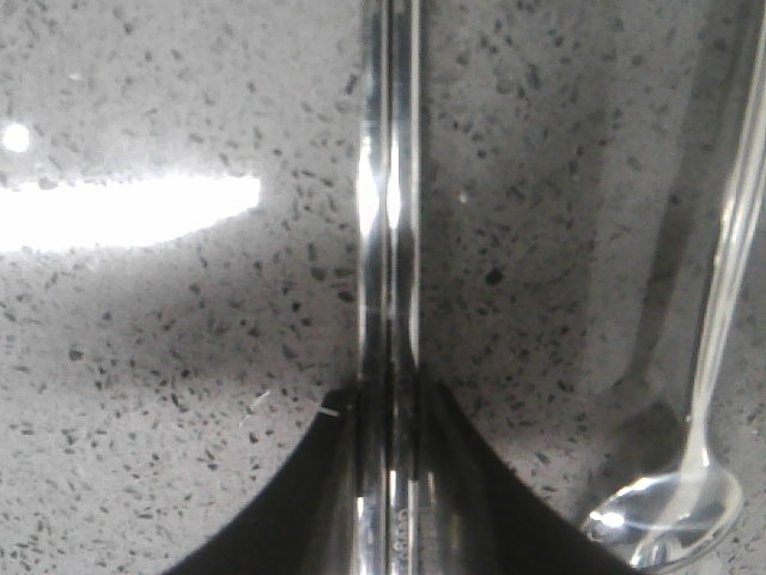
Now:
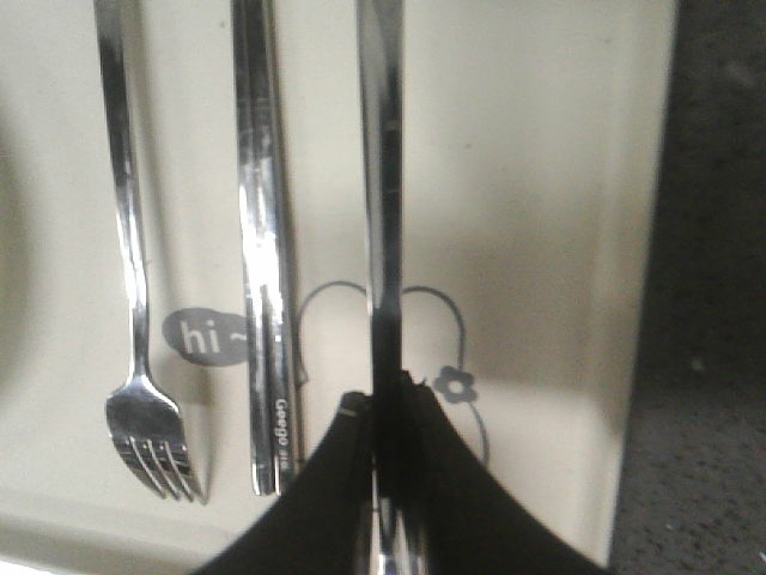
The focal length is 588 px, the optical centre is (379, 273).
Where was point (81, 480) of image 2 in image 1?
out of view
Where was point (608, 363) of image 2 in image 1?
out of view
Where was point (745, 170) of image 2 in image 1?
out of view
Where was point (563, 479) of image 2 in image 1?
out of view
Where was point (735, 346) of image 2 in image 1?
out of view
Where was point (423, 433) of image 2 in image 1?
on the gripper
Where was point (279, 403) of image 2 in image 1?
out of view
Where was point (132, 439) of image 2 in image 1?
out of view
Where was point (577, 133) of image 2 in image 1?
out of view
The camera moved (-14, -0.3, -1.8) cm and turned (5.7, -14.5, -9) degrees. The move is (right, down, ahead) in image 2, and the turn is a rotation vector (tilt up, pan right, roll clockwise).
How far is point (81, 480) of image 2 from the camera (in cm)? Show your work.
In image 1: out of view, so can't triangulate
Depth by eye ≈ 20.2 cm
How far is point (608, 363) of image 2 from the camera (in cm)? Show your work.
In image 1: out of view, so can't triangulate
Depth by eye ≈ 15.2 cm
